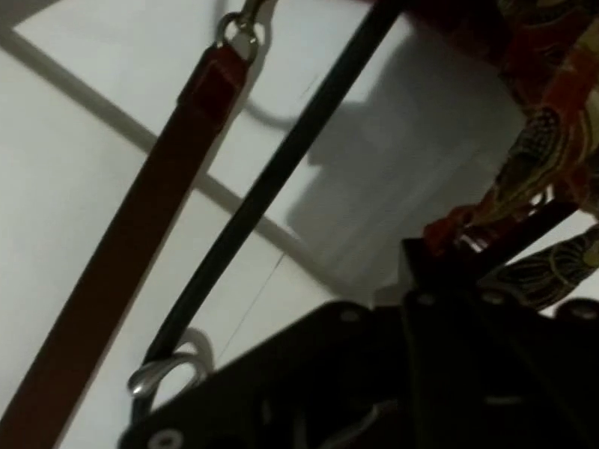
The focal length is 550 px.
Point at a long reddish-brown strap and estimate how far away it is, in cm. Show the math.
Location: (43, 403)
Opposite edges: (92, 256), (141, 283)
Apparent span = √((141 − 92)² + (283 − 256)²) = 56 px
Actual span ≈ 2.3 cm
Distance = focal length × actual span / apparent span = 550 × 2.3 / 56 = 22.6 cm
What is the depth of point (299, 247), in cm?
28.4
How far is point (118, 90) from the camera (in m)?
0.25
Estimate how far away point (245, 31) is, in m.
0.27
